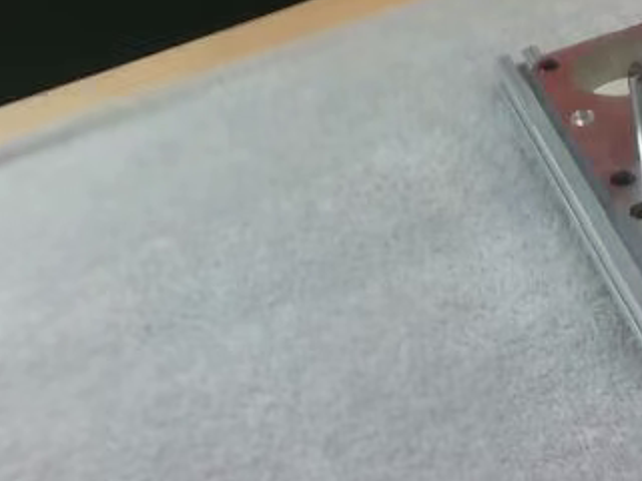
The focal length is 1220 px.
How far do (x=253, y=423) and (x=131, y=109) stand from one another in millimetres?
292

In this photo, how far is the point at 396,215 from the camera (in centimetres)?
60.2

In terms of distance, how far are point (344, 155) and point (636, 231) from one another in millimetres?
224

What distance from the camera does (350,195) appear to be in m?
0.624

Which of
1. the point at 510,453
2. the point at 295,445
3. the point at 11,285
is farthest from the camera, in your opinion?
the point at 11,285

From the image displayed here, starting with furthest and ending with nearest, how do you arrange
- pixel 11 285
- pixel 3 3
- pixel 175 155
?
1. pixel 3 3
2. pixel 175 155
3. pixel 11 285

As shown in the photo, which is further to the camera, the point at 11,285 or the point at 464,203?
the point at 11,285

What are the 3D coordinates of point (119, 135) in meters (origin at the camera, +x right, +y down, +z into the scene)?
(-0.119, -0.062, 0.731)

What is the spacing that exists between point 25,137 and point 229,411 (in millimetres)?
300

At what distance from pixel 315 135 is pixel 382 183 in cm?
6.7

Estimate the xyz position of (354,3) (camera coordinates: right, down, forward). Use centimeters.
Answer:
(2.1, -15.4, 78.6)

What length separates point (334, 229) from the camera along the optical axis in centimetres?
60.7

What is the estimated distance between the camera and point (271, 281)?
589mm

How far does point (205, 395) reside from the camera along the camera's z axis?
541mm

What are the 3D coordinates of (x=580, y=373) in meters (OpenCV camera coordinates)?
(0.105, 0.054, 0.492)

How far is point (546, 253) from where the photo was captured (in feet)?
1.810

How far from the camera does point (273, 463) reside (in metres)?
0.500

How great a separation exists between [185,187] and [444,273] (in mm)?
177

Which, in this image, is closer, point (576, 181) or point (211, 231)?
point (576, 181)

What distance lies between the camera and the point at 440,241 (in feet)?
1.896

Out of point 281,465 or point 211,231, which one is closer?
point 281,465

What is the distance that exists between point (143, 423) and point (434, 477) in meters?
0.138

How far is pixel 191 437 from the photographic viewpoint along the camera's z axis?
1.720ft
